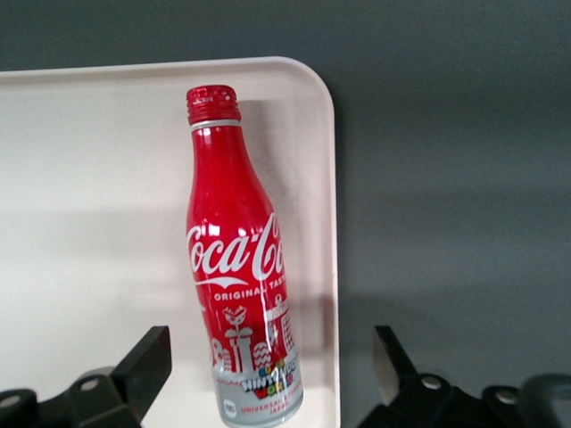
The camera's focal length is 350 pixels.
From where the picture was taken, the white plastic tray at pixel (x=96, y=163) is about 22.1 cm away.
